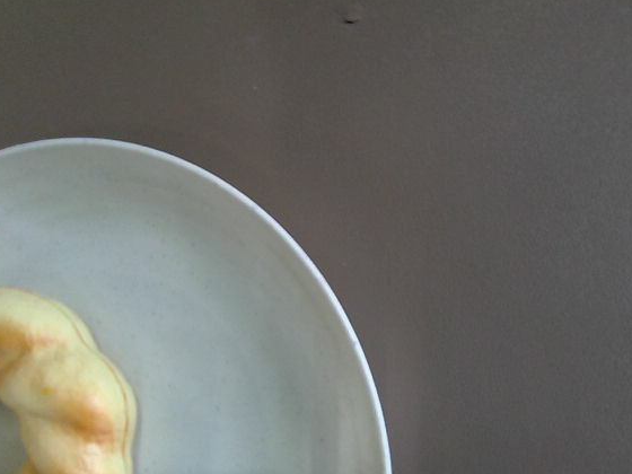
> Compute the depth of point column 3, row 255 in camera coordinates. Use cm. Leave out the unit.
18.8
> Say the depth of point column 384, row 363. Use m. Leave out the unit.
0.164
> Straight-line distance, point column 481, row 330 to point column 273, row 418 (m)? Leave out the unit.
0.071
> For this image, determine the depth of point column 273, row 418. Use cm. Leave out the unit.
16.8
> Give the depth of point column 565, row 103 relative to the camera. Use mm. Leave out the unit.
154
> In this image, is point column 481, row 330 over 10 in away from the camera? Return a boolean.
false
